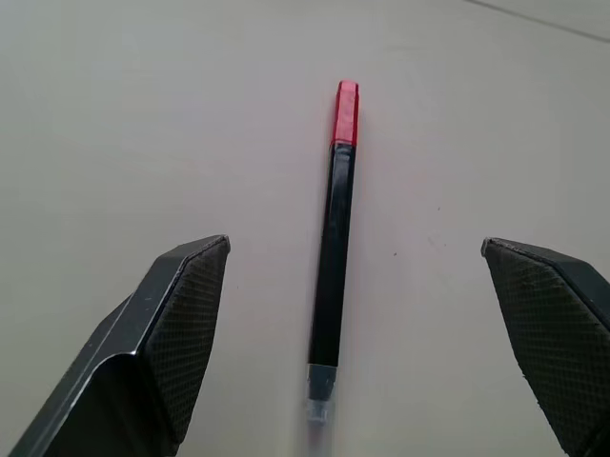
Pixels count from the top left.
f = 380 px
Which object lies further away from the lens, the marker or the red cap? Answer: The red cap
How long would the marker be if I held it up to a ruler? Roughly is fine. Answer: 6 in
